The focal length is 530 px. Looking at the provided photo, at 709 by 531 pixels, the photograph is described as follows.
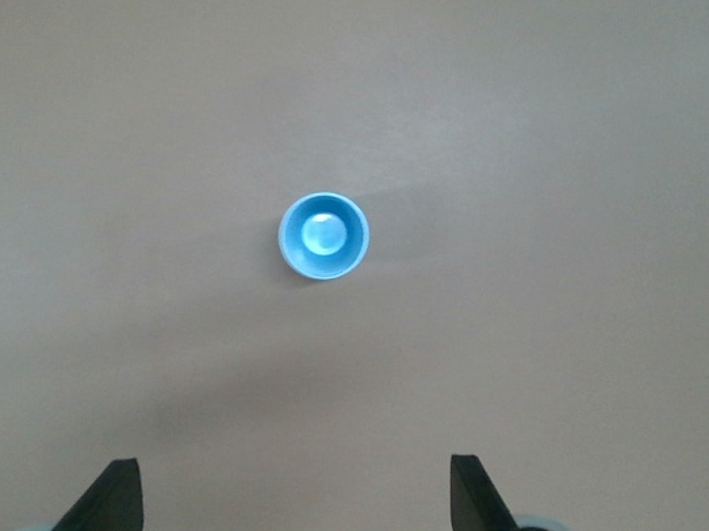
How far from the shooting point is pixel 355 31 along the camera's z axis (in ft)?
1.857

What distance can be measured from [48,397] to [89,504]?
0.553 m

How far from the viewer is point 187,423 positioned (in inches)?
23.21

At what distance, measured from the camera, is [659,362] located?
0.610 m

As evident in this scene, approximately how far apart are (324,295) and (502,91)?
0.297m

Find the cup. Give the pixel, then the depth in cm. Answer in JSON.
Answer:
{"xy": [322, 237], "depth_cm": 57.5}

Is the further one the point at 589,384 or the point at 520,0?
the point at 589,384

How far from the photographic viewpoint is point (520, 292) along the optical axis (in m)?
0.597

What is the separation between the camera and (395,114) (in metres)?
0.576

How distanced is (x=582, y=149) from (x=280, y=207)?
338 mm

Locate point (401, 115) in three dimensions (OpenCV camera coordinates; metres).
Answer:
(0.050, -0.164, 0.576)

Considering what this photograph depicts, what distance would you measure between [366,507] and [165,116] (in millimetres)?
499

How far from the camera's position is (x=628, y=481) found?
620 mm

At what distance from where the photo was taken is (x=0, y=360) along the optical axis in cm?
57.3

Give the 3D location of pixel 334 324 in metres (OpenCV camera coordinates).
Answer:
(-0.023, 0.067, 0.589)

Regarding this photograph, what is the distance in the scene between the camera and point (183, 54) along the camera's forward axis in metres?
0.559

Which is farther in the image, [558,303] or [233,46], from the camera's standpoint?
[558,303]
